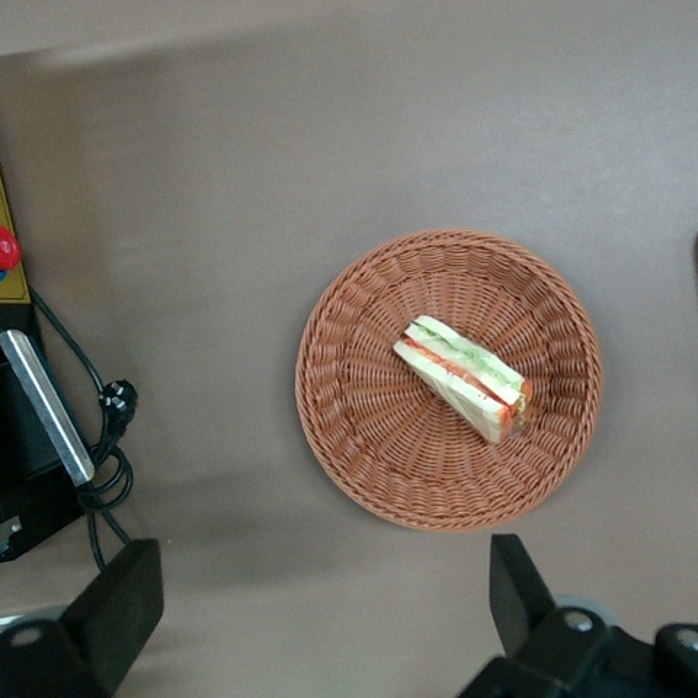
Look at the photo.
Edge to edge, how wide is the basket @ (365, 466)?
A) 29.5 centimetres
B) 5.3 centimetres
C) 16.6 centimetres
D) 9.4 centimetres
A
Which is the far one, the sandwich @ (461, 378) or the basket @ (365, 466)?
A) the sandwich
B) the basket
B
